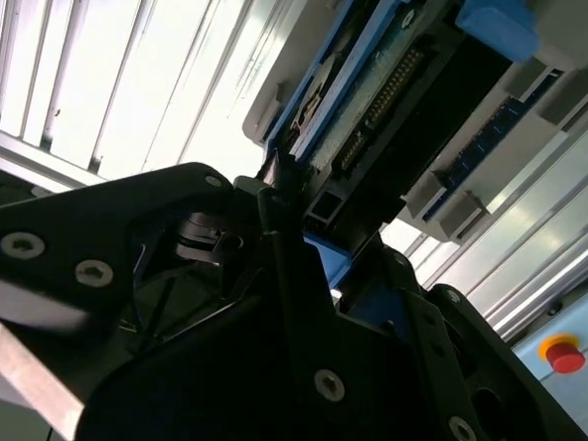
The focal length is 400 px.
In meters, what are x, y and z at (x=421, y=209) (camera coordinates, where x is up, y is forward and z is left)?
(0.009, 0.308, -0.099)

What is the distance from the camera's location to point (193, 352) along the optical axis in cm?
6.7

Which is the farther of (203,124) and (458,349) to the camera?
(203,124)

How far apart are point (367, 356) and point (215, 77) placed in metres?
0.255

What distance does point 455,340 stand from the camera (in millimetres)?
106

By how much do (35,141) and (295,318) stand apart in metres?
0.329

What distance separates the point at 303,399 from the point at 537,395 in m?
0.063

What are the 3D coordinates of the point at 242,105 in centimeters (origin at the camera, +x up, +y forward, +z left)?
(8.7, 29.8, 3.9)

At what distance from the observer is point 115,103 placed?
11.74 inches

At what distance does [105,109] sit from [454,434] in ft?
1.035

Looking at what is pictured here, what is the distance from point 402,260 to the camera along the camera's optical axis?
4.95 inches

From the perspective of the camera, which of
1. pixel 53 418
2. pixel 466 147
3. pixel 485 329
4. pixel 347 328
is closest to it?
pixel 53 418

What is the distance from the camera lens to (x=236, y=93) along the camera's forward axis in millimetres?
293

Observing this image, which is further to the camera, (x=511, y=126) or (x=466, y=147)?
(x=466, y=147)

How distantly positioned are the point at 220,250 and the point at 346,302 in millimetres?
46

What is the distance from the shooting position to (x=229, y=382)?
6.6cm

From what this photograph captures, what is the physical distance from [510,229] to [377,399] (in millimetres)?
330

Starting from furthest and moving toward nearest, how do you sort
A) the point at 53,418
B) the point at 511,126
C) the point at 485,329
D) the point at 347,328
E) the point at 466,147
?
the point at 466,147, the point at 511,126, the point at 485,329, the point at 347,328, the point at 53,418

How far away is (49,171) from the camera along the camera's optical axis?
0.331 metres

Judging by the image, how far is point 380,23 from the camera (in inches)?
4.63

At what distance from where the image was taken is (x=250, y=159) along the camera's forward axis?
1.052ft

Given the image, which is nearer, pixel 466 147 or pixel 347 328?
pixel 347 328

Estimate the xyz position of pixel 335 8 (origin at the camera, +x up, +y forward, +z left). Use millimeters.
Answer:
(136, 250, -26)
